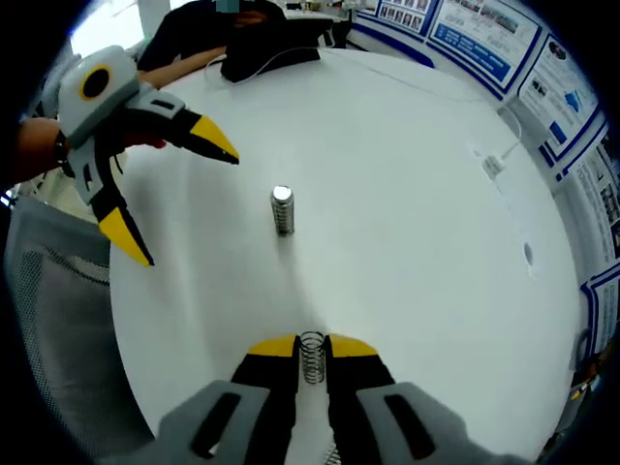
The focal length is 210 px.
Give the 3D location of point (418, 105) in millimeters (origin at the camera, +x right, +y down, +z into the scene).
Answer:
(209, -266, 300)

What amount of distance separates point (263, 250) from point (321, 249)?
0.159 feet

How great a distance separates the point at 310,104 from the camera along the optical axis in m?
0.253

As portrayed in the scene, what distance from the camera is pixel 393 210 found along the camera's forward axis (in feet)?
0.641

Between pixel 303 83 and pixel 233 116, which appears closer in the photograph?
pixel 233 116

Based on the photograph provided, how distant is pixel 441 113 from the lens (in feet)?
0.997

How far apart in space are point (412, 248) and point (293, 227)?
0.377 ft

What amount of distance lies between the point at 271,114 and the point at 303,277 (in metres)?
0.219

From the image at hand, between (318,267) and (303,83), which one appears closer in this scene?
(318,267)

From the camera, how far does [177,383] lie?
115 mm

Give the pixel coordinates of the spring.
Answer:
[311,356]

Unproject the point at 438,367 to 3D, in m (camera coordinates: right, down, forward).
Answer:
(0.120, 0.123, 0.140)

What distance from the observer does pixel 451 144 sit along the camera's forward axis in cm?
26.2

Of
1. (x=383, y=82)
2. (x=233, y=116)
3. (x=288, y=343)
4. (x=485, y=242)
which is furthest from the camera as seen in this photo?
(x=383, y=82)

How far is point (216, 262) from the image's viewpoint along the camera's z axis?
160mm

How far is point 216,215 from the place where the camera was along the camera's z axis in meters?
0.176

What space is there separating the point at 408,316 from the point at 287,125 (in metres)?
0.253

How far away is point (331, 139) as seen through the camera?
0.738 feet
